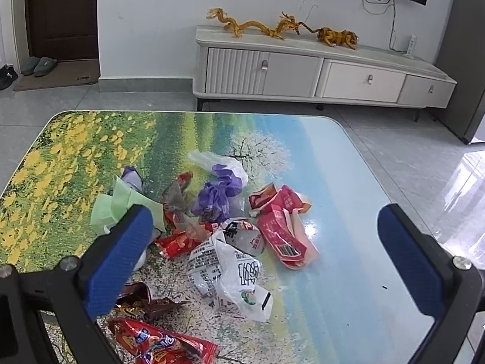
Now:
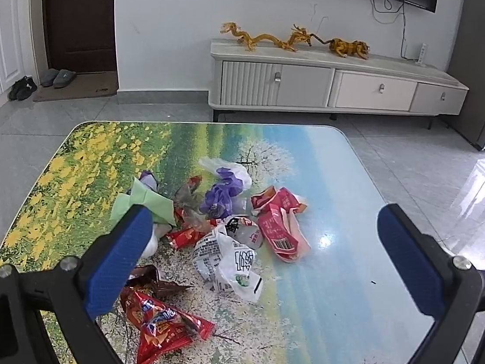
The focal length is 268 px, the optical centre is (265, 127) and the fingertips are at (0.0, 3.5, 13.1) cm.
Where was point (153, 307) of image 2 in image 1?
[148, 336]
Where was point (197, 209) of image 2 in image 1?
[188, 210]
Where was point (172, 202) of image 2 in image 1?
[161, 205]
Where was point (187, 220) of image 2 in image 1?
[179, 227]
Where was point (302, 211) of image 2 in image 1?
[305, 211]
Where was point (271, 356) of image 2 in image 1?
out of view
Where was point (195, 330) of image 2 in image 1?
[197, 355]
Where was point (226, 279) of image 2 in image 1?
[229, 296]
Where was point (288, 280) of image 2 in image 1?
[295, 290]
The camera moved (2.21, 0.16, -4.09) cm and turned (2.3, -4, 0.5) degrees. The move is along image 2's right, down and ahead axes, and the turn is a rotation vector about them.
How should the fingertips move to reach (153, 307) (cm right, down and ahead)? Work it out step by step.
In image 1: (148, 336)
Lens distortion: too large to triangulate
Depth ≈ 16.9 cm
Right of the camera ≈ -9.2 cm
Down from the camera ≈ 14.7 cm
From the fingertips = (right, down, depth) - fingertips = (-9.2, 14.7, 16.9) - (0.0, 3.5, 13.1) = (-9.2, 11.2, 3.8) cm
If I closed now, would that point be between the fingertips? no
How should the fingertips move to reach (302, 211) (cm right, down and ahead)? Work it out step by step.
In image 1: (305, 211)
Lens distortion: small
Corrected for the turn = (305, 211) rotated by (-2.3, 4, -0.5) degrees = (326, 224)
Shift in x = 326 - 302 = 24 px
Pixels from centre = 326 - 265 = 61 px
Depth = (focal length · move right - pixels from centre · move ahead) / shift = (268 · 2.21 - 61 · (-4.09)) / 24 = (592.28 - (-249.49)) / 24 = 841.77 / 24 = 35.1 cm
Right of the camera ≈ 5.0 cm
Down from the camera ≈ 11.4 cm
From the fingertips = (right, down, depth) - fingertips = (5.0, 11.4, 35.1) - (0.0, 3.5, 13.1) = (5.0, 7.9, 22.0) cm
If I closed now, would that point be between the fingertips? no
